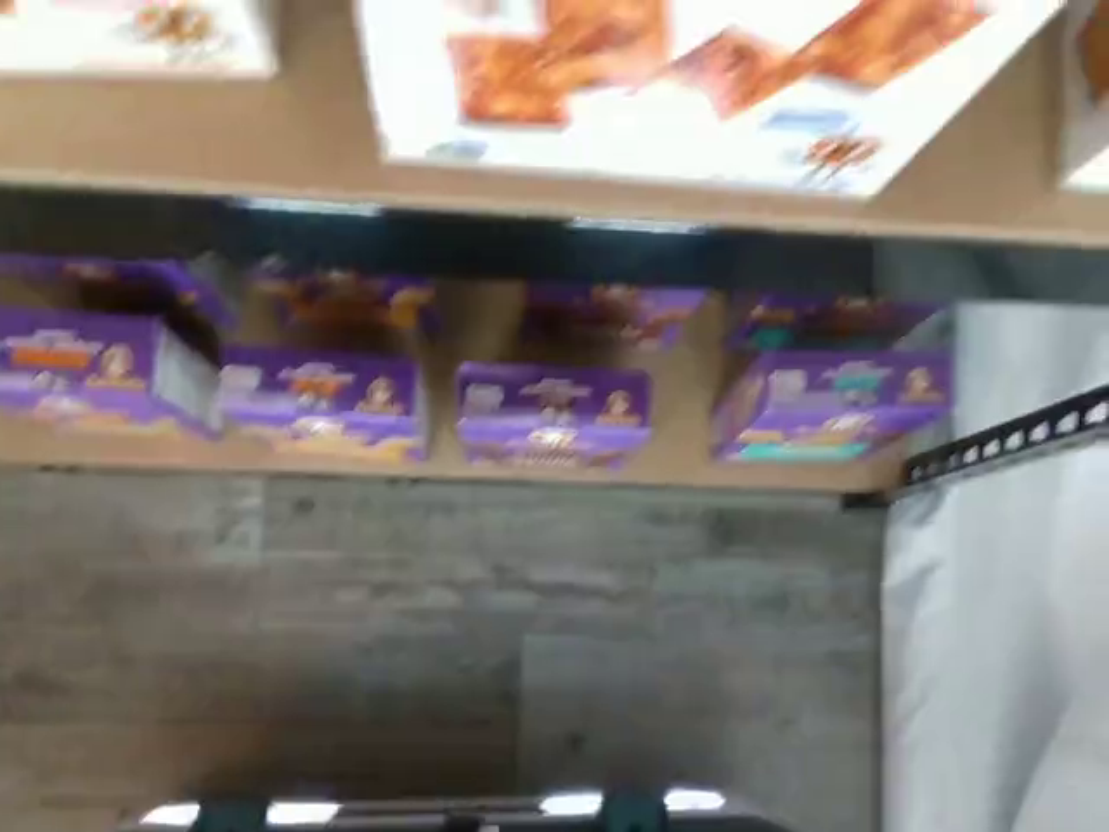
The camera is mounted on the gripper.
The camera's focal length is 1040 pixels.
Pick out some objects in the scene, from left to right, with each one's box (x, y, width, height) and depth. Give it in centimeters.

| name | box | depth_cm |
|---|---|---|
| purple snack box | [0, 307, 220, 130] | 73.8 |
| purple snack box | [0, 255, 237, 73] | 83.7 |
| purple snack box | [220, 347, 206, 114] | 74.6 |
| purple snack box | [255, 263, 185, 72] | 86.5 |
| white food box | [357, 0, 703, 198] | 24.7 |
| purple snack box | [456, 362, 196, 106] | 75.5 |
| purple snack box | [523, 284, 184, 66] | 87.6 |
| purple snack box | [712, 352, 239, 109] | 77.2 |
| purple snack box | [726, 293, 218, 57] | 89.4 |
| black perforated metal bracket | [903, 385, 206, 107] | 67.6 |

